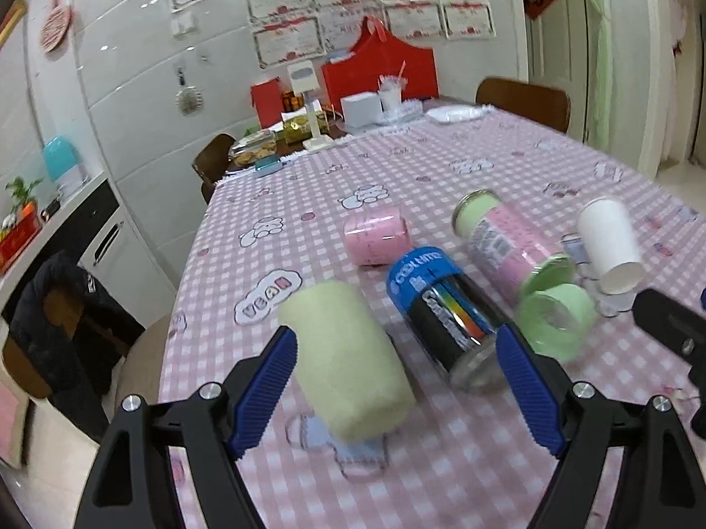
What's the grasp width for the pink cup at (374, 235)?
Best guess: 6.9 cm.
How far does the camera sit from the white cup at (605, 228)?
Approximately 25.5 cm.
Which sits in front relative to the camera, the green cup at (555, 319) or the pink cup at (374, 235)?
The green cup sits closer.
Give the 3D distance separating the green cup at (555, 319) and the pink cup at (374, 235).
It comes to 19.2 cm.
